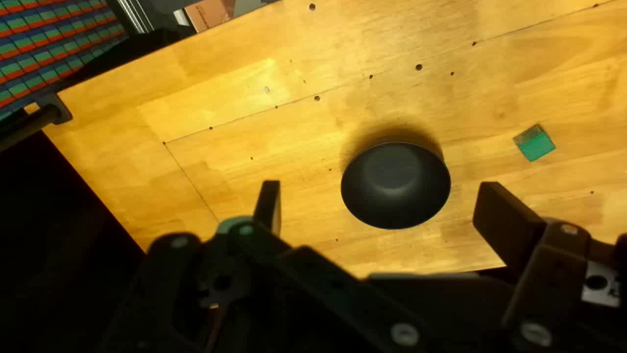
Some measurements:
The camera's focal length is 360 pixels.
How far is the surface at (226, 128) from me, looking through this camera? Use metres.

0.621

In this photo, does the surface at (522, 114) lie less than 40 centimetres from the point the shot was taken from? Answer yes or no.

No.

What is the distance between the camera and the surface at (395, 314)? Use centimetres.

7.1

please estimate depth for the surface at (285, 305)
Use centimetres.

9.6

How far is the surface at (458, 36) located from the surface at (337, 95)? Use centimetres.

18.8

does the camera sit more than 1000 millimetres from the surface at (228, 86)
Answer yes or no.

No.

